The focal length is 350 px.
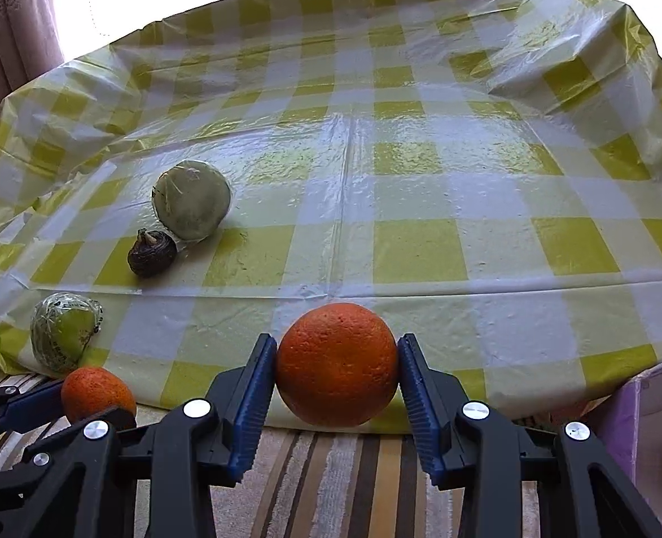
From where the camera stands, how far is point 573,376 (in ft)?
0.46

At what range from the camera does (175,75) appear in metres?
0.51

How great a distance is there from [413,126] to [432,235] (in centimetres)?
16.4

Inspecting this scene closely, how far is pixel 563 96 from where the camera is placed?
0.29 meters

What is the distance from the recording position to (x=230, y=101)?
1.563 ft

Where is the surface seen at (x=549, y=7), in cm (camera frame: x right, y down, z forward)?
(30.7, -36.5, 30.9)

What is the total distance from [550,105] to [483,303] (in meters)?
0.29

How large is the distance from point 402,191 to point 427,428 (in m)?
0.21

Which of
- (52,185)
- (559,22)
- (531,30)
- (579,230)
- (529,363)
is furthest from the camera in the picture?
(52,185)

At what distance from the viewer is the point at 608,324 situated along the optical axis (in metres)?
0.15

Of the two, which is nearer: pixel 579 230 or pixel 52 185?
pixel 579 230

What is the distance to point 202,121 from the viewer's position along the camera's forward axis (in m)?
0.44

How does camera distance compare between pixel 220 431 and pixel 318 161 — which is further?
pixel 318 161

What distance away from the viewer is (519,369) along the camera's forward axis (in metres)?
0.15

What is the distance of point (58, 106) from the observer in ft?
1.30

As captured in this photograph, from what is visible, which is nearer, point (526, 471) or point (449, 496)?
point (526, 471)

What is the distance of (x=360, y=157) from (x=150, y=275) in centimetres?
20.1

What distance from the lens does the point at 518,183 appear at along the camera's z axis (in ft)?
0.81

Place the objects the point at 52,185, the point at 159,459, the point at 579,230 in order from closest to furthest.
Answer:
the point at 159,459 → the point at 579,230 → the point at 52,185

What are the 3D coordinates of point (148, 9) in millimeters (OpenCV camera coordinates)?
(-387, -537, 500)

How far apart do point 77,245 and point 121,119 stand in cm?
32.8

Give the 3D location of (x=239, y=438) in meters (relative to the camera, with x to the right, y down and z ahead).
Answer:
(-0.022, 0.040, 0.073)

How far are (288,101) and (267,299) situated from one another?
32.9 cm
